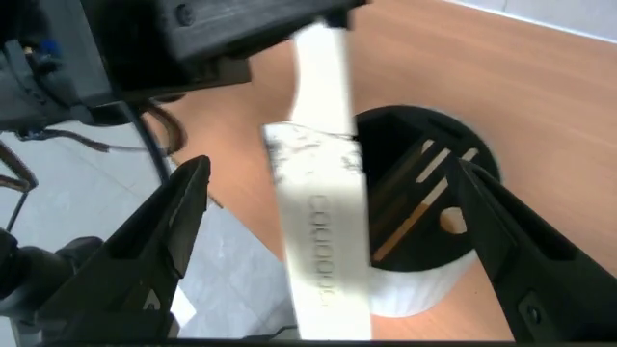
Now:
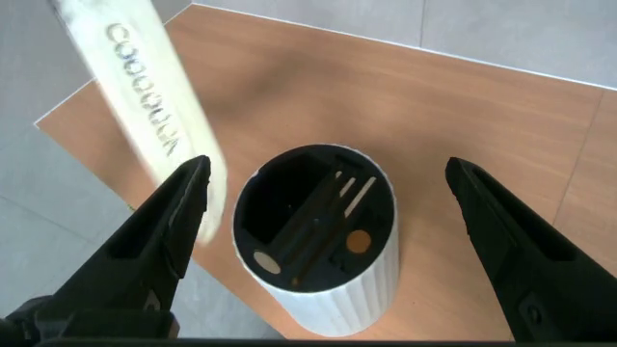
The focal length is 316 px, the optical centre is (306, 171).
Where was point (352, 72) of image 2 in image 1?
[417, 37]
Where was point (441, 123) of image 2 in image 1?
[518, 101]
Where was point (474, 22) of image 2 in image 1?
out of view
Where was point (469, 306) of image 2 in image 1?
hidden
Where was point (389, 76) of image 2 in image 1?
[461, 44]
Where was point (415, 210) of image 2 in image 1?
hidden
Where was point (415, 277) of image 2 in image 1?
[478, 265]
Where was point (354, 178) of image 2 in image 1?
[448, 150]
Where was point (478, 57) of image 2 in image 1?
[574, 27]
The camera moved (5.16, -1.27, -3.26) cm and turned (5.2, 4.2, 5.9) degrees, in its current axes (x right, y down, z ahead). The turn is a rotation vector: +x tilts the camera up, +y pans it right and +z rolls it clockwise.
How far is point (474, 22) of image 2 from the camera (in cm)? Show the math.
Same point in image 1: out of view, so can't triangulate
Depth by eye ≈ 57.2 cm
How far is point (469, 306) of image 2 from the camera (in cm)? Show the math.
Same point in image 1: hidden, so can't triangulate
Depth by eye ≈ 40.1 cm
